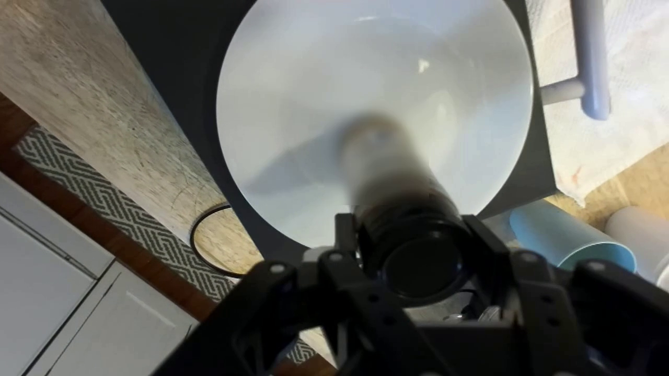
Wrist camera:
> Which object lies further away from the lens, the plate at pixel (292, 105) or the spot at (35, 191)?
The spot at (35, 191).
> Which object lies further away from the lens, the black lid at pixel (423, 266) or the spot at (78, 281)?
The spot at (78, 281).
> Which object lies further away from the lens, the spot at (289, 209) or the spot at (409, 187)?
The spot at (289, 209).
